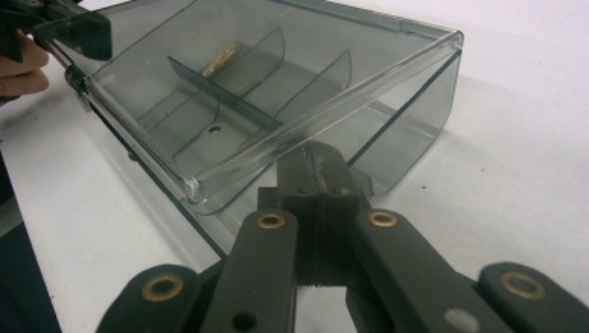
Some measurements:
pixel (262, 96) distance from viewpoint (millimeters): 213
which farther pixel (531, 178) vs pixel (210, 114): pixel (210, 114)
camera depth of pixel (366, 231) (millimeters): 70
